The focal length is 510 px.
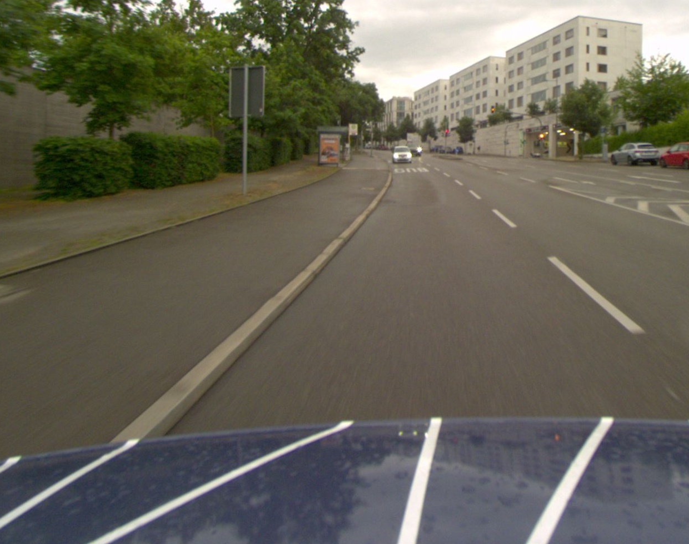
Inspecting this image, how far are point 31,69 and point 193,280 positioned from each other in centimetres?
1481

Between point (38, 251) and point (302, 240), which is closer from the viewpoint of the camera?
point (38, 251)

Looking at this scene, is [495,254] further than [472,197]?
No

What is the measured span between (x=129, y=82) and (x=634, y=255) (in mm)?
14505

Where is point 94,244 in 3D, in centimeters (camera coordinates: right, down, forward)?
(-402, -57, 940)

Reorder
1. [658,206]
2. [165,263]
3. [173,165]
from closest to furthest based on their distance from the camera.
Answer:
[165,263]
[658,206]
[173,165]

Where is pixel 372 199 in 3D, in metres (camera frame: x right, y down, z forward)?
(1.01, -2.43, 16.92)

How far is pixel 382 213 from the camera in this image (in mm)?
14055

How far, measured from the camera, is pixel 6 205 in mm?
14189

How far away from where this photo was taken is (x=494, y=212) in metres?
13.1

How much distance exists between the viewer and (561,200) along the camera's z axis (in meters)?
14.8

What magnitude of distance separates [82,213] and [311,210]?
529 centimetres

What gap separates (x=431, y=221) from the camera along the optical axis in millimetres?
11952

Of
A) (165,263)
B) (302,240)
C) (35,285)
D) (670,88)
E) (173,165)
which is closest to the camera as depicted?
(35,285)

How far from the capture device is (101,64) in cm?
1452

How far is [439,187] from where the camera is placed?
74.0 feet

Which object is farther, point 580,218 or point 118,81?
point 118,81

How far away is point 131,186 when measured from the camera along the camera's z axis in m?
17.9

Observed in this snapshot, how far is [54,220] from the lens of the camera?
1202 cm

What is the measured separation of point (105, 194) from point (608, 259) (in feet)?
44.5

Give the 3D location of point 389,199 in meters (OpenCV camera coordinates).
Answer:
(1.66, -2.53, 17.58)

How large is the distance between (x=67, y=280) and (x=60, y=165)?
8.36 metres

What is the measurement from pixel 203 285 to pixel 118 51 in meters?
10.7
